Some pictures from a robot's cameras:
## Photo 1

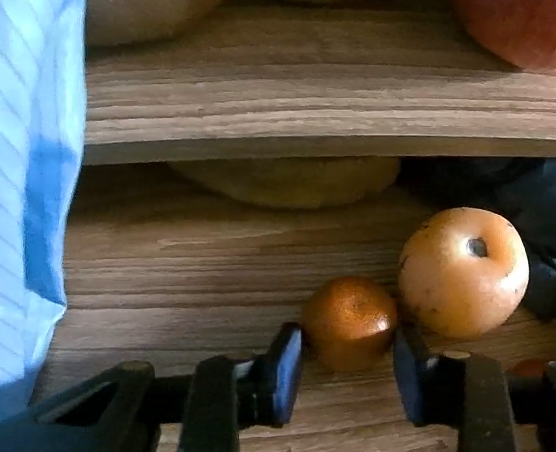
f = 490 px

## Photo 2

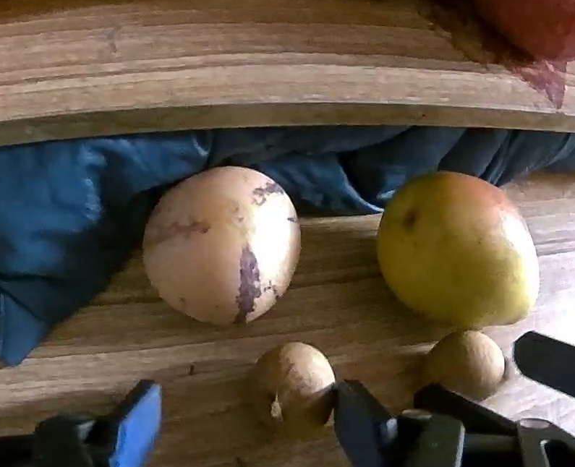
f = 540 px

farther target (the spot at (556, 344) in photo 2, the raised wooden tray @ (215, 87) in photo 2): the spot at (556, 344) in photo 2
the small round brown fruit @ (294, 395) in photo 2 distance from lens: 0.148 meters
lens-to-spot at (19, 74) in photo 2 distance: 0.123 meters
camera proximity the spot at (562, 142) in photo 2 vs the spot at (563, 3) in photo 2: the spot at (563, 3) in photo 2
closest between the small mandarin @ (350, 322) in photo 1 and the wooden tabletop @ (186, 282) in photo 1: the small mandarin
